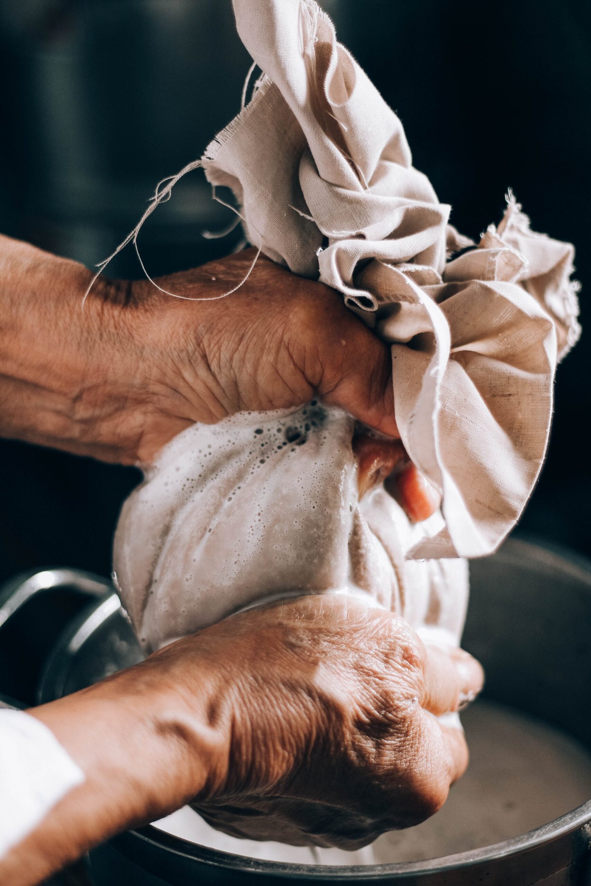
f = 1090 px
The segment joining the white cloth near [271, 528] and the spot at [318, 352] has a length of 66 mm.
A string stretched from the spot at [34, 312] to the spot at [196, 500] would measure 95 mm.
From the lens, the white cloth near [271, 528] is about 395 mm away.
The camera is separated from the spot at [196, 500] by 419 mm.
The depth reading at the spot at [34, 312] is 419 mm.
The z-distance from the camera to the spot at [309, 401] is 416 mm.
